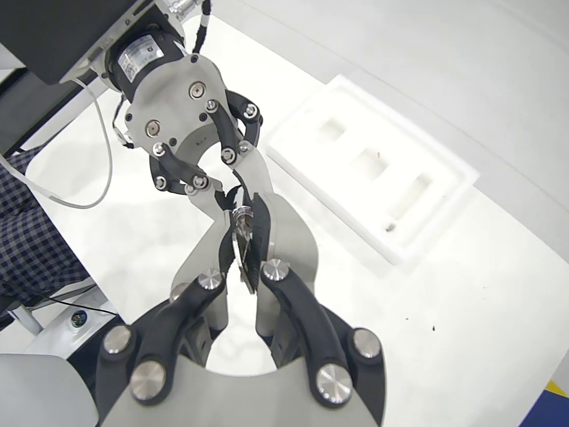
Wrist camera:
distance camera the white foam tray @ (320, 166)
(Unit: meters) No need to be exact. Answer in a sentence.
The white foam tray @ (320, 166) lies at roughly 0.43 m from the camera.
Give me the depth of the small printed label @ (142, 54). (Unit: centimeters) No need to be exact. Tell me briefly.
The depth of the small printed label @ (142, 54) is 16 cm.
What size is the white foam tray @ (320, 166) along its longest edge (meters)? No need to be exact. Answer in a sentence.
The length of the white foam tray @ (320, 166) is about 0.31 m.
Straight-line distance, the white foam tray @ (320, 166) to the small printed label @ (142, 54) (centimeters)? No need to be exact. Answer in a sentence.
The distance separating the white foam tray @ (320, 166) and the small printed label @ (142, 54) is roughly 33 cm.
